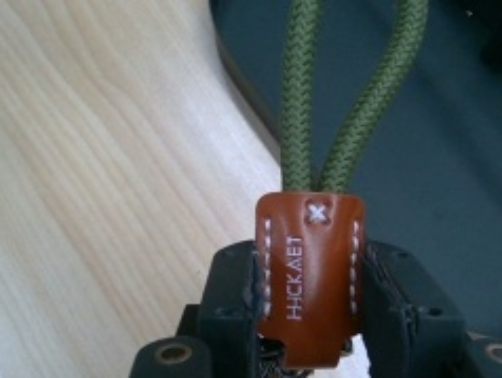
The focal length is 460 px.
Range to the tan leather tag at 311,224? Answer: The tan leather tag at 311,224 sits about 8.5 centimeters away.
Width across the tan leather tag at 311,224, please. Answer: Close to 1.8 centimeters.
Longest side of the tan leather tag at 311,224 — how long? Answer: My estimate is 3.3 centimeters.
